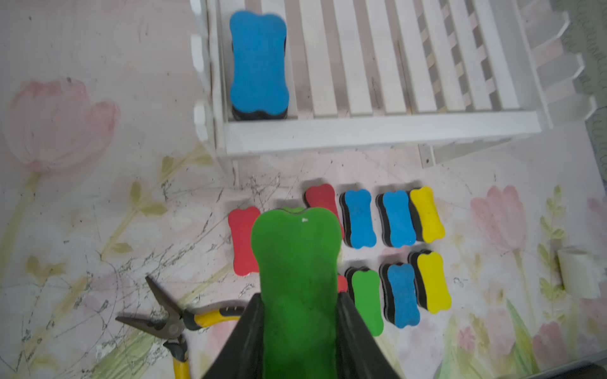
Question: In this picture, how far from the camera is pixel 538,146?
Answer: Around 38.2 centimeters

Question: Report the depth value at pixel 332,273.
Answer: Around 8.5 centimeters

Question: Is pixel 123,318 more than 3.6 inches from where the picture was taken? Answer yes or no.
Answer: Yes

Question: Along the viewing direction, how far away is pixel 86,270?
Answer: Around 23.0 centimeters

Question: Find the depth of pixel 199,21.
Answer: Around 12.6 centimeters

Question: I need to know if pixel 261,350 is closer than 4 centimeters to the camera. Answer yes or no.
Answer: No

